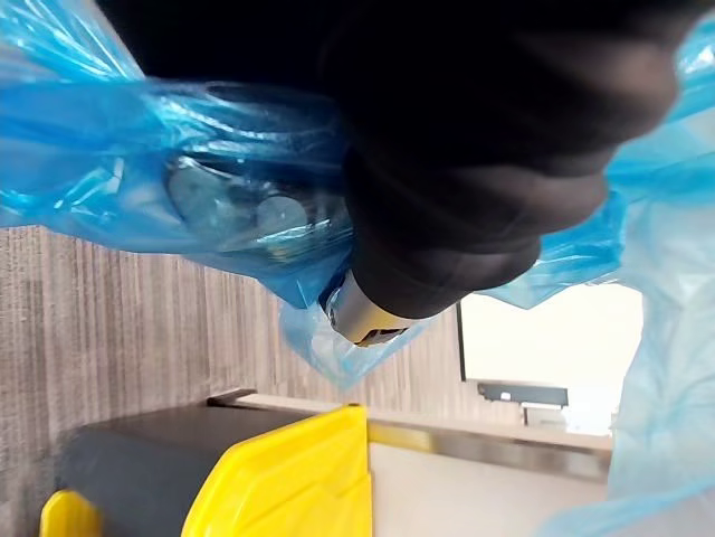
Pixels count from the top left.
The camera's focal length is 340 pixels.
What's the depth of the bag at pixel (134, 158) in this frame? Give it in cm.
9.7 centimeters.
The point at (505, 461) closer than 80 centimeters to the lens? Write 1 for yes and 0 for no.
1
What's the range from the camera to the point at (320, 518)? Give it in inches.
17.2 inches.
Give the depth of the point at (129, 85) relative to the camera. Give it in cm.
8.6 centimeters.
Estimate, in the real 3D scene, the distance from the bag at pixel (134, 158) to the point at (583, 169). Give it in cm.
11.1 centimeters.
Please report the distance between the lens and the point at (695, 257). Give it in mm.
171 millimeters.
